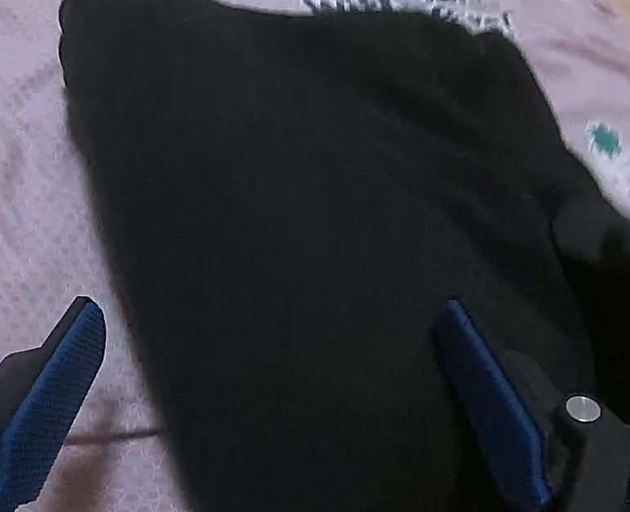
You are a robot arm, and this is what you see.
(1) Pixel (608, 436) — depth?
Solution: ~2.8 inches
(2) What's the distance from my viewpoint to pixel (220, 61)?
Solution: ~6.8 inches
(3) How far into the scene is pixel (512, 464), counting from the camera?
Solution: ~3.2 inches
